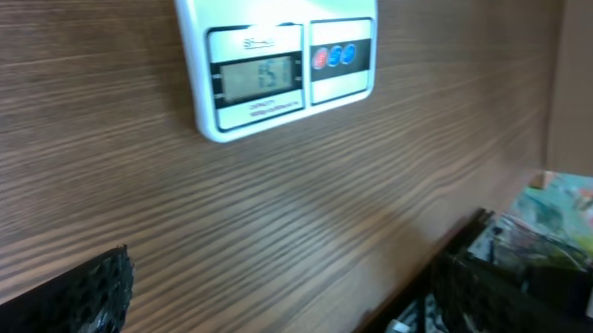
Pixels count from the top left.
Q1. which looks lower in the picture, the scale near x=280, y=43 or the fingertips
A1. the fingertips

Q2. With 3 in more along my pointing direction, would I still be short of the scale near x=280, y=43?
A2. yes

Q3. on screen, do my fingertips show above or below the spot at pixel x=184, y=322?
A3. above

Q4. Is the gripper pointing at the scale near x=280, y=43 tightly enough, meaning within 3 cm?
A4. no

